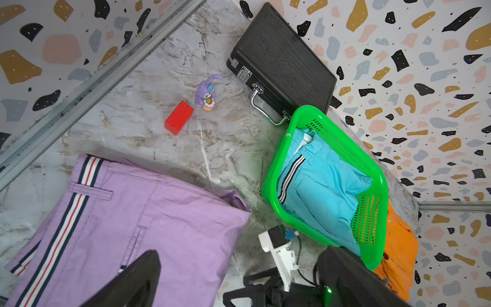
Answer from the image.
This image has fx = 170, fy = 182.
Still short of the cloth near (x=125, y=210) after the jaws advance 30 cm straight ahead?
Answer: nope
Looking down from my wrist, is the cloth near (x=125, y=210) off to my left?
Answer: yep
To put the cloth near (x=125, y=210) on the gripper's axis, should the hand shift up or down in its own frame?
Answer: down
